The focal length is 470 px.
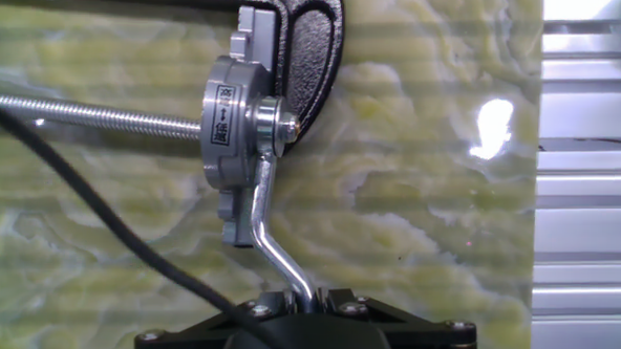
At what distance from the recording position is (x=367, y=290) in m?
0.336

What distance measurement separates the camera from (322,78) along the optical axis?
12.06 inches

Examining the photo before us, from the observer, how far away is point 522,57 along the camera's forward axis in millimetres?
320

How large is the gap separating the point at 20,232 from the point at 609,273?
0.416 metres

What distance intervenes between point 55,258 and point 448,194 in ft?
0.922

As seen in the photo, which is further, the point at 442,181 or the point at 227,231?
the point at 442,181

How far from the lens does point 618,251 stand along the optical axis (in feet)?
1.082

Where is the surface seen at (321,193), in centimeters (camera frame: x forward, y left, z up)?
(33.2, -0.8, -1.3)

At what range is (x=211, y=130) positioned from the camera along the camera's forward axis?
248 mm

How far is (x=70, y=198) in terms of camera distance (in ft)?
1.108

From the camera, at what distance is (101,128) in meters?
0.333

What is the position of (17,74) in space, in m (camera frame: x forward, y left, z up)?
(0.333, 0.204, 0.069)

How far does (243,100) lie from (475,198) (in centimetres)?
17.9

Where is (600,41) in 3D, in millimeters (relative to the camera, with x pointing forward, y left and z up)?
(319, -196, 90)

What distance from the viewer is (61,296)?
1.126ft

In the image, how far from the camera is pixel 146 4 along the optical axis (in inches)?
12.83

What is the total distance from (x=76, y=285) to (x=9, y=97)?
5.39 inches

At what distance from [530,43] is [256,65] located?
19.0 centimetres

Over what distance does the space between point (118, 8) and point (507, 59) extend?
0.879 ft

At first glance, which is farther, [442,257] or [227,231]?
[442,257]
